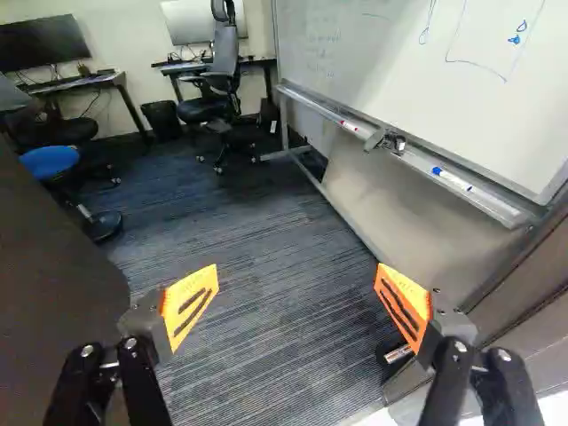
How much depth separates the point at x=437, y=108 from the point at x=461, y=280? No need to be exact. Spell it out.

eight inches

Depth estimate for the point at x=472, y=102, please. No need to be exact. Spell it out.

twenty-one inches

The point at x=199, y=48 is how far from the camera? No need to be exact. Spell it out.

ninety-four inches

I'd like the distance from the camera to the point at x=199, y=263. No need to be exact. Spell it out.

fifty inches

